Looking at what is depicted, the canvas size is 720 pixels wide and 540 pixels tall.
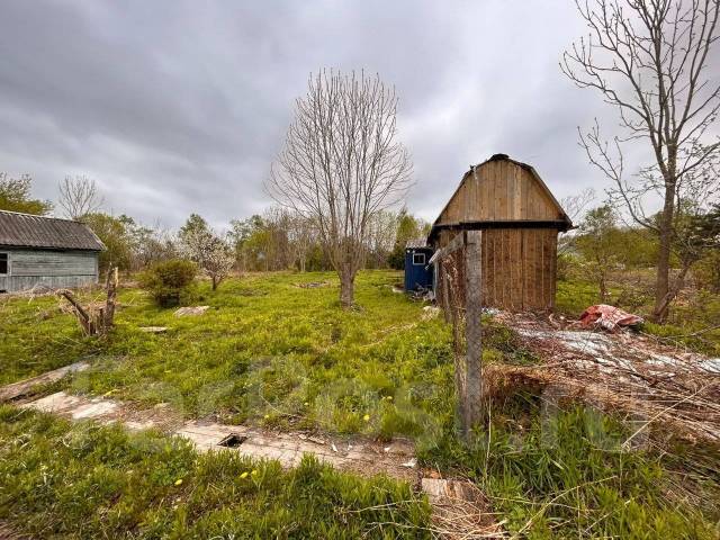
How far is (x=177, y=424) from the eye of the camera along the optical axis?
340 centimetres

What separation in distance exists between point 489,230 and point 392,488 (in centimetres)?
799

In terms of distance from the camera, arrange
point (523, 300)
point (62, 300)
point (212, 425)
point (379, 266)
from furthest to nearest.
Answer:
point (379, 266) → point (523, 300) → point (62, 300) → point (212, 425)

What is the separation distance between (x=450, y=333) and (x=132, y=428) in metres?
4.81

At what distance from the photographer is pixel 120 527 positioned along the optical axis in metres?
2.03

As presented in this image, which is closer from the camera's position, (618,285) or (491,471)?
(491,471)

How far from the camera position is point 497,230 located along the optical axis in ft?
28.1

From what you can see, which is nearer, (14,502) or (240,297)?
(14,502)

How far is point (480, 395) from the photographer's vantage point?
2.58 meters

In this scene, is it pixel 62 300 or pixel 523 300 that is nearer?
pixel 62 300

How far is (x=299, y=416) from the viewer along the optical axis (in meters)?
3.43

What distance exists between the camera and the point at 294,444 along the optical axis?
115 inches

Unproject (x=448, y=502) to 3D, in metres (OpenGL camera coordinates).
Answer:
(0.64, -1.68, -2.07)

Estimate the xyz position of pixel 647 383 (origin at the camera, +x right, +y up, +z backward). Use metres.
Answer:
(2.50, -0.98, -2.49)

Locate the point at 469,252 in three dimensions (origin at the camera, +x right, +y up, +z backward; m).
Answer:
(0.91, 0.14, -2.37)

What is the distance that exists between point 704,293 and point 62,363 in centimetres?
1321

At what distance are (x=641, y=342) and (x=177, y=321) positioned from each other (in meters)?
9.91

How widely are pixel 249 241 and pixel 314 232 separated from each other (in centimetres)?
994

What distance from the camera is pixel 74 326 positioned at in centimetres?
710

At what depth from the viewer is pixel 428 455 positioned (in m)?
2.57

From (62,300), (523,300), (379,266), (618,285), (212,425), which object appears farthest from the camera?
(379,266)

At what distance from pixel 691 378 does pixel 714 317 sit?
6.36 metres

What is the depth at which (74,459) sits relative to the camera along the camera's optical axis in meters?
2.69
